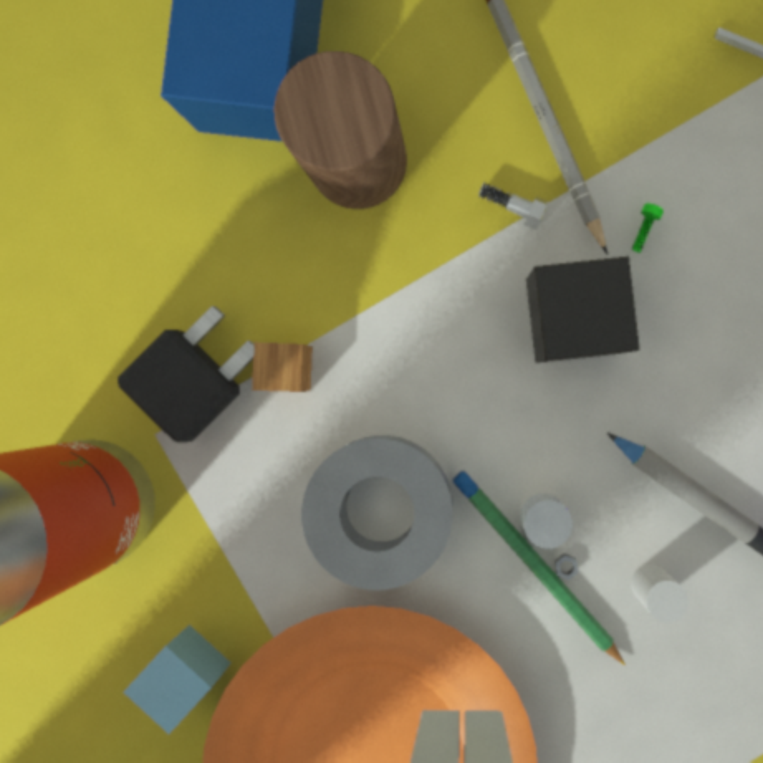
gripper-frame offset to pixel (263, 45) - left by 8.0 centimetres, up by 20.2 centimetres and forward by 15.0 centimetres
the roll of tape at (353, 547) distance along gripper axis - 16.8 centimetres
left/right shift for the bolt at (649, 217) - right by 8.3 centimetres
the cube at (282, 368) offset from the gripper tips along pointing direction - 16.8 centimetres
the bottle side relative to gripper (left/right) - left
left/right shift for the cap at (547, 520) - right by 3.5 centimetres
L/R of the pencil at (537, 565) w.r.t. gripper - right
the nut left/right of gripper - right
